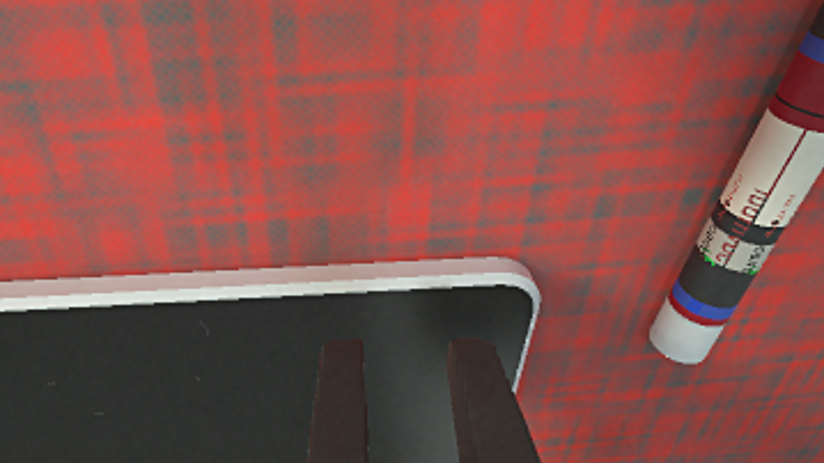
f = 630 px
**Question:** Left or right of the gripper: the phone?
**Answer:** left

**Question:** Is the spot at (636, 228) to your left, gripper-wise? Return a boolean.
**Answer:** false

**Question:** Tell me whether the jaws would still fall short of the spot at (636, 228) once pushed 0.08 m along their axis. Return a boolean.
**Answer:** false

